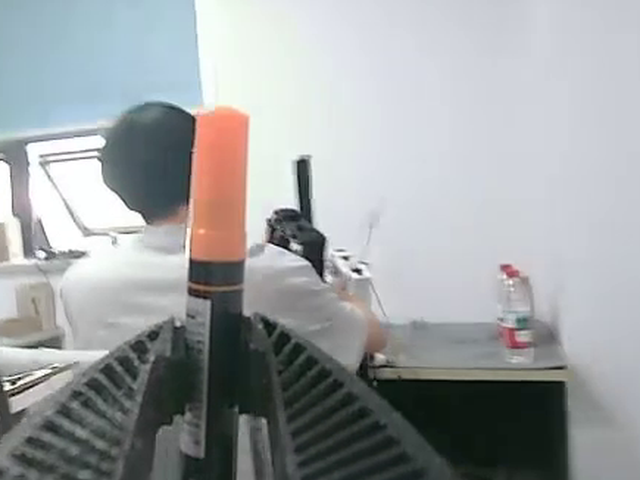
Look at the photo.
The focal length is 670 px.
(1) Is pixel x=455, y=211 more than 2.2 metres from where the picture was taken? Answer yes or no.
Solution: No.
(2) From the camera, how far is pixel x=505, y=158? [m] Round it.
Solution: 1.7 metres.
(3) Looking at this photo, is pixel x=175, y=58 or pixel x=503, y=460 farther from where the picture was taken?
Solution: Pixel x=175, y=58.
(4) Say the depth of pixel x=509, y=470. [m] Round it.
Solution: 1.5 metres.
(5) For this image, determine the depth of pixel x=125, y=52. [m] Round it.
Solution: 2.0 metres.
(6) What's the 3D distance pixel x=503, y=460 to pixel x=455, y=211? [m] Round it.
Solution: 0.6 metres.
